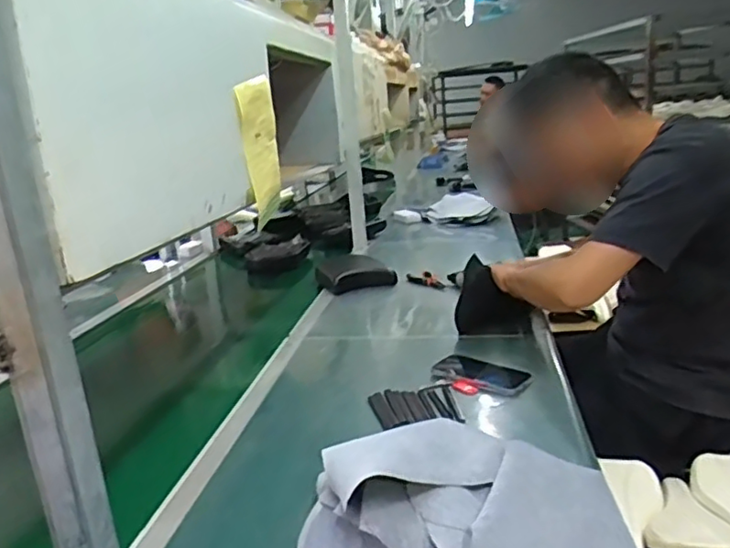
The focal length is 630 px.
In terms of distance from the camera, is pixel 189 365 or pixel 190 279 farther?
pixel 189 365

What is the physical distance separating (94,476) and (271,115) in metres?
0.684

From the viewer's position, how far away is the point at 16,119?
1.659ft

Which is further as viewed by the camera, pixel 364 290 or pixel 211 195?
pixel 364 290

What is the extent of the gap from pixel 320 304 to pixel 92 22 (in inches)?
41.68

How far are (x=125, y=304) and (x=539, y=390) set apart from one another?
154.3cm

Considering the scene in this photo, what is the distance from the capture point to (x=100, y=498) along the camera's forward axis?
58.7 centimetres

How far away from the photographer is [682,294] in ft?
3.391

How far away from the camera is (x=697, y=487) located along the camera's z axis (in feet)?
3.300

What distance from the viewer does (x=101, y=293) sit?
2024 mm

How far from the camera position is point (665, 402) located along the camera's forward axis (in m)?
1.140

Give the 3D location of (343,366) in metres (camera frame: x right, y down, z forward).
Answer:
(-0.060, 0.250, 1.715)

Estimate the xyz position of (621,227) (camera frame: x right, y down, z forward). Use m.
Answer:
(0.439, -0.079, 1.090)

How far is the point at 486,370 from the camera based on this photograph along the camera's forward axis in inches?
45.60

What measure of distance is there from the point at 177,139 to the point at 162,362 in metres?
1.985

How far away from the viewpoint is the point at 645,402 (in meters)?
1.163

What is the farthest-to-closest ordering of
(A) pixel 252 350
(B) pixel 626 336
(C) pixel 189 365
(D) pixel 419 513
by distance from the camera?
(C) pixel 189 365 > (A) pixel 252 350 > (B) pixel 626 336 > (D) pixel 419 513

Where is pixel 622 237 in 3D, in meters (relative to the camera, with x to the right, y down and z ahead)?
(0.462, -0.065, 1.143)

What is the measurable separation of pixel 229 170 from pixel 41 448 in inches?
19.07

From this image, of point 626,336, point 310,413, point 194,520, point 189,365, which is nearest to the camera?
point 194,520

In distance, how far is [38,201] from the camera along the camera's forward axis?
0.525 m

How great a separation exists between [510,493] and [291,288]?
142.8 cm

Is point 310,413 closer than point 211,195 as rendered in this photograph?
No
